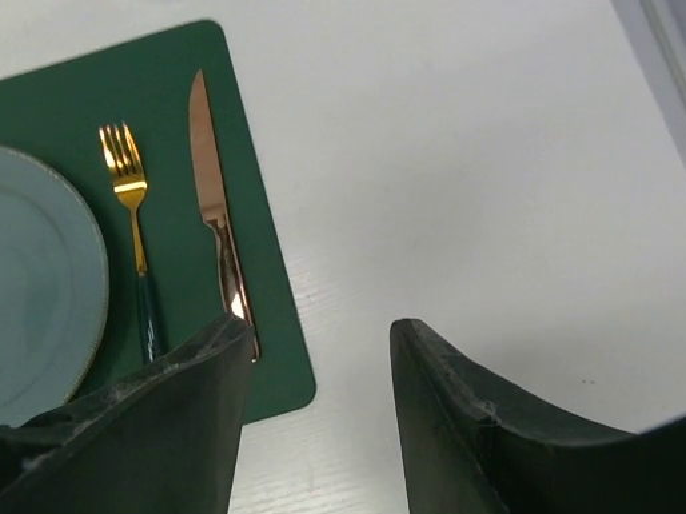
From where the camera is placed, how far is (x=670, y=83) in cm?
39.4

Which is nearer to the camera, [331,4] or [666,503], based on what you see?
[666,503]

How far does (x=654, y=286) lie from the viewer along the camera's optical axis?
358 mm

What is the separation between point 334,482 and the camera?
341mm

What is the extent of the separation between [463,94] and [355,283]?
0.159 meters

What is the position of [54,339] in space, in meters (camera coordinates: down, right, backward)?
(0.057, -0.198, -0.351)

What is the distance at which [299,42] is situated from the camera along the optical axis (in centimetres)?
39.3

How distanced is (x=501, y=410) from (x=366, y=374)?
10.94 inches

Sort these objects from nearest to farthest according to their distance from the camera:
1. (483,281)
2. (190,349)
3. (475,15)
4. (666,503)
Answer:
(666,503) < (190,349) < (483,281) < (475,15)

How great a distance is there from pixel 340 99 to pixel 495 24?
0.422ft

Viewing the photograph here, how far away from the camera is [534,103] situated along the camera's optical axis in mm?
381

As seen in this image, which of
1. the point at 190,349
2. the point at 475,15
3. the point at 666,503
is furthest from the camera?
the point at 475,15

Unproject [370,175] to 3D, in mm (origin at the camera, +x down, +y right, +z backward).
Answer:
(-58, 19, -375)

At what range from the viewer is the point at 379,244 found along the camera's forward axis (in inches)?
14.42

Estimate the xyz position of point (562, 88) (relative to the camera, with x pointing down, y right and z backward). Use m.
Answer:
(-0.122, 0.159, -0.383)

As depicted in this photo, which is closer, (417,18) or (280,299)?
(280,299)

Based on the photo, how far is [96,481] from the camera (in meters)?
0.053

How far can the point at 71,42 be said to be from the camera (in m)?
0.396

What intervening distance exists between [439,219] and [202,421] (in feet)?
0.963

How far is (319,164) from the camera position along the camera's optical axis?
0.377 meters

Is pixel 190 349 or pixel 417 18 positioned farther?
pixel 417 18

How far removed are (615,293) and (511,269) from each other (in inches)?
2.80

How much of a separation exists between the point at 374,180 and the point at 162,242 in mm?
157
